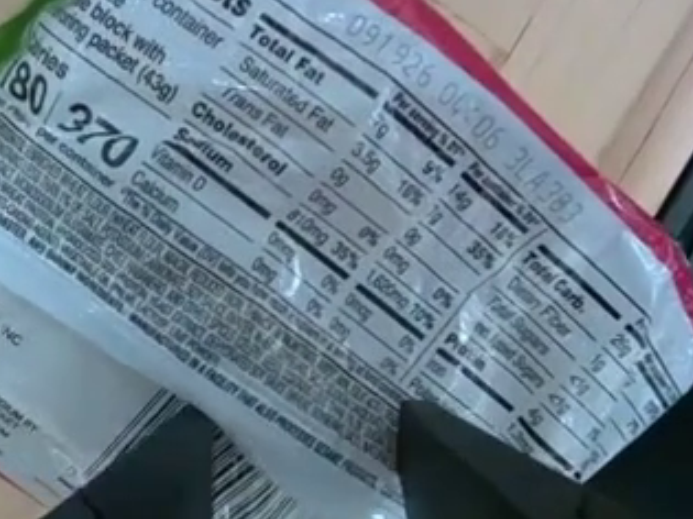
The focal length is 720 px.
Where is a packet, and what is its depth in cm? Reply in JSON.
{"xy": [225, 201], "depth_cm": 9.8}
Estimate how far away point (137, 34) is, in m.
0.094
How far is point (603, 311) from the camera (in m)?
0.109
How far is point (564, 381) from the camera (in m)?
0.111
